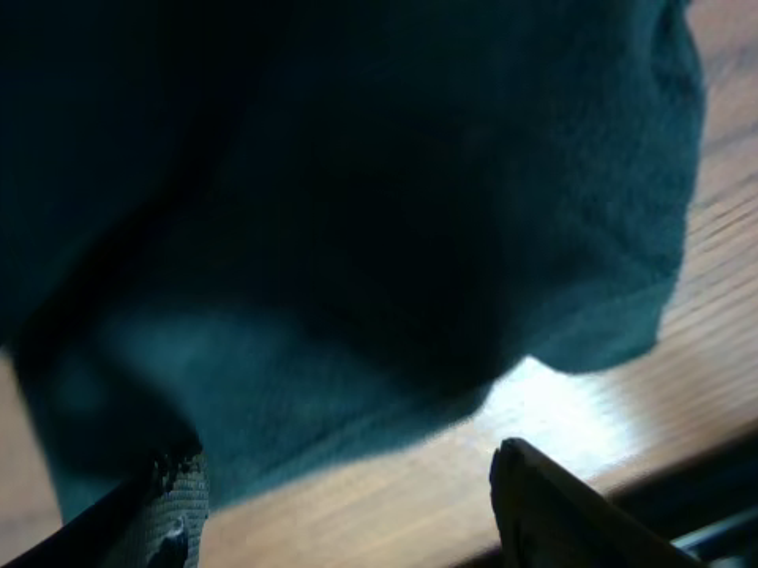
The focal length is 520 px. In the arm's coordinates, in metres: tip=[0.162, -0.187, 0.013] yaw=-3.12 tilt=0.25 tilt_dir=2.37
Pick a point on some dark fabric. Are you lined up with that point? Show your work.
Dark fabric: at (278, 207)
Where the gripper would land: (329, 377)
Error right in the picture ≈ -0.008 m
Error up in the picture ≈ 0.041 m
Picture right, in the arm's axes = (cos(yaw), sin(yaw)) = (cos(-3.12), sin(-3.12)) = (-1.000, -0.022)
Picture up, in the arm's axes = (-sin(yaw), cos(yaw)) = (0.022, -1.000)
Move = error right · picture right + error up · picture up = -0.008 · (-1.000, -0.022) + 0.041 · (0.022, -1.000) = (0.009, -0.041) m
New position = tip + move = (0.162, -0.187) + (0.009, -0.041) = (0.171, -0.228) m
Length of the move = √(0.009² + (-0.041)²) = 0.042 m
Lined up (within 0.02 m)? 0.042 ≥ 0.02, so no
